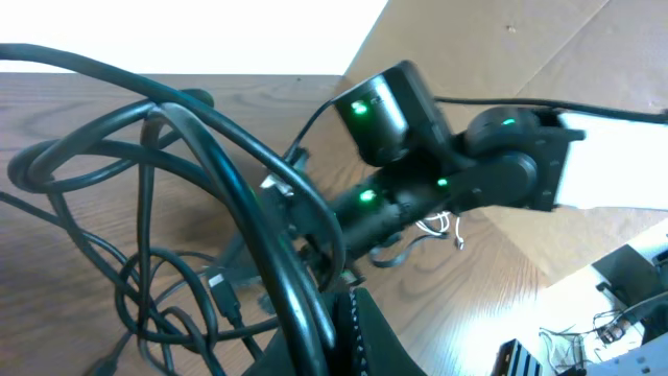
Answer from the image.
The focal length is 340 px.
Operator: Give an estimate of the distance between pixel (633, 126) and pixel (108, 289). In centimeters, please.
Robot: 43.9 centimeters or so.
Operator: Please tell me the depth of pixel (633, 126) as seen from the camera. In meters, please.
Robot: 0.202 meters.
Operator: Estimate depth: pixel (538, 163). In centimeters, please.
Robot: That's 21.9 centimeters.
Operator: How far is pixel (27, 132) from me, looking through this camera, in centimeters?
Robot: Estimated at 38.8 centimeters.
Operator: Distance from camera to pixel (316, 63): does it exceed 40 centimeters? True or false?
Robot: True
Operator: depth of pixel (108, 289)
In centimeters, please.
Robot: Maybe 32.5 centimeters.
